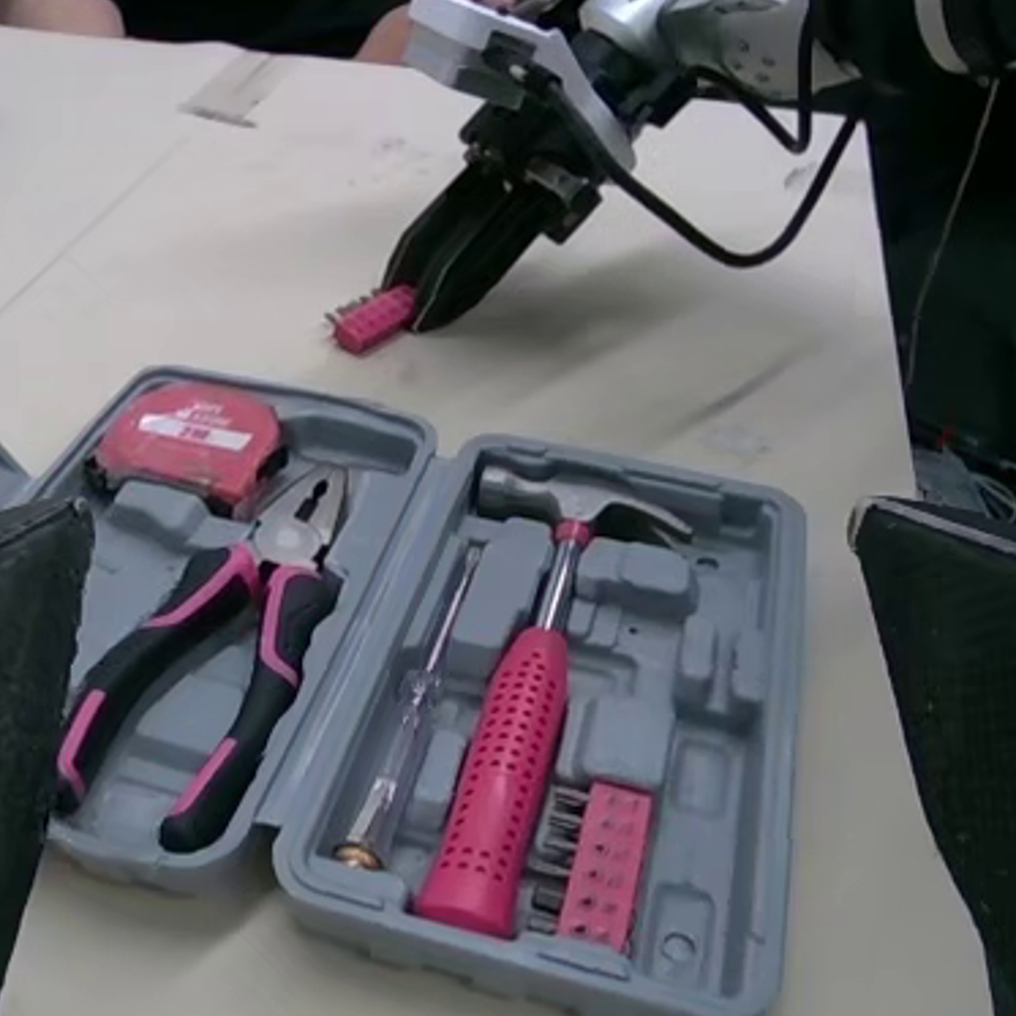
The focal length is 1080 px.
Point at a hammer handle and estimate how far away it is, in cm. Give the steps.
Position in the image: (502, 791)
Edges: (464, 769), (546, 789)
Size in pixels = √((546 - 464)² + (789 - 769)²) = 84 px
True size ≈ 2.2 cm
Depth = focal length · true size / size in pixels = 1080 · 2.2 / 84 = 28.3 cm
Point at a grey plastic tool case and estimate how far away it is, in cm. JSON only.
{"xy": [682, 633], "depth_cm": 33.3}
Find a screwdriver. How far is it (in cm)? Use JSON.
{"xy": [369, 840], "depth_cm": 26.3}
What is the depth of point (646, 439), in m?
0.432
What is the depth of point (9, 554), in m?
0.080
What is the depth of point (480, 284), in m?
0.477
